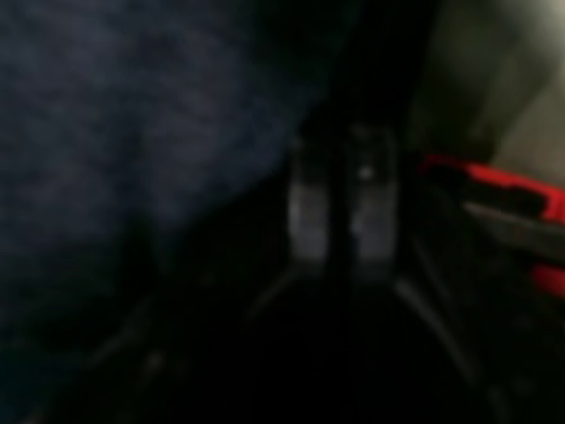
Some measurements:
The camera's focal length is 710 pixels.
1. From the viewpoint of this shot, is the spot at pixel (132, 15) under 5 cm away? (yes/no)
No
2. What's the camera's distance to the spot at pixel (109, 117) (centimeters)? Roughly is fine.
9 cm
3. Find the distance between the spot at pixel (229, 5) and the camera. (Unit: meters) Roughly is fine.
0.09 m
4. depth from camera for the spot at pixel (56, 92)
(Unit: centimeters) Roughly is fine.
9 cm
